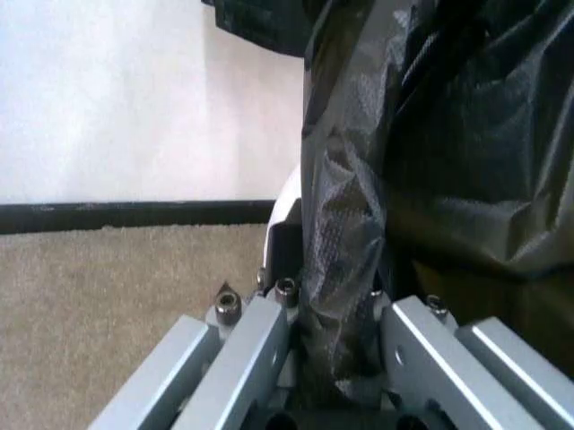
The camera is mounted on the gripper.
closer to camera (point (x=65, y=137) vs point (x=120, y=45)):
point (x=120, y=45)
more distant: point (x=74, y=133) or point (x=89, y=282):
point (x=89, y=282)
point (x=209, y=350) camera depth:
81 mm
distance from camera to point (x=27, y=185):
475 mm
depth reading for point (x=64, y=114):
416 mm
